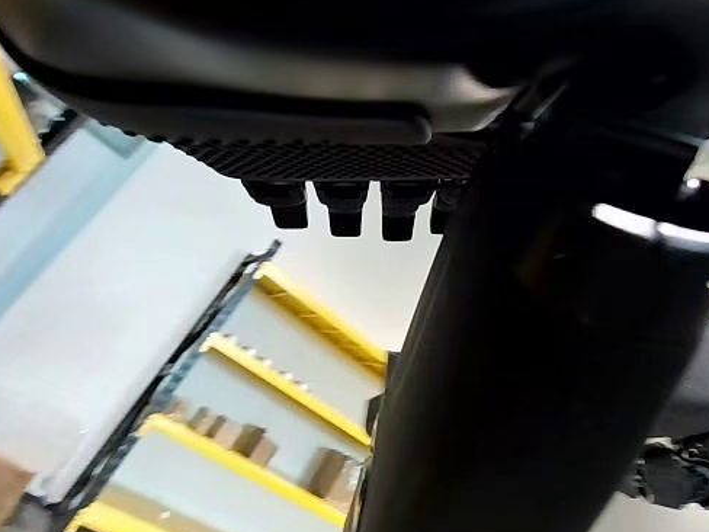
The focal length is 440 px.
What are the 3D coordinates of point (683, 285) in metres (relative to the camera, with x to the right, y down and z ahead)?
(0.046, 0.003, 0.060)

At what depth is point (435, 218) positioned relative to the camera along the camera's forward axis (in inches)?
5.22

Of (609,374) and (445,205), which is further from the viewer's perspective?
(445,205)

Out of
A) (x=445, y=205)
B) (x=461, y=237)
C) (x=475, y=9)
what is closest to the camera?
(x=475, y=9)

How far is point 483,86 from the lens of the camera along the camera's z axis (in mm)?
61

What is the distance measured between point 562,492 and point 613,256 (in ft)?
0.151

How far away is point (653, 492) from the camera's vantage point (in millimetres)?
257

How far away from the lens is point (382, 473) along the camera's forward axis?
0.310 ft

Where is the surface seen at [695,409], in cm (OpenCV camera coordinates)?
(17.7, 7.5, 22.1)

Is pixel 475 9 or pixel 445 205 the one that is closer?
pixel 475 9

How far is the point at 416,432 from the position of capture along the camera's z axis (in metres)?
0.086

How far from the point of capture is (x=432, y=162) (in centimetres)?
8.3

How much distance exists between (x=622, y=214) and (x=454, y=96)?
0.029 meters

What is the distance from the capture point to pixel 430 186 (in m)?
0.106

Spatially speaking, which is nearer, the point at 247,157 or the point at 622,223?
the point at 622,223

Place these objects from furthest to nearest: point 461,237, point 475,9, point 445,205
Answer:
point 445,205 → point 461,237 → point 475,9

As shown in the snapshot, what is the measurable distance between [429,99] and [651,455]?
0.937 ft

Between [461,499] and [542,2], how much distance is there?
0.268ft

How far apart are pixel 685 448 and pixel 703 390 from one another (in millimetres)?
45

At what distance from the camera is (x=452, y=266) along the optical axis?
0.250 ft

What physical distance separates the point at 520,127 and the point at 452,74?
13 millimetres

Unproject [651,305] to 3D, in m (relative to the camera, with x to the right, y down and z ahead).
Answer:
(0.043, 0.006, 0.061)

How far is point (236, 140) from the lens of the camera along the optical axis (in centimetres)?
7.3
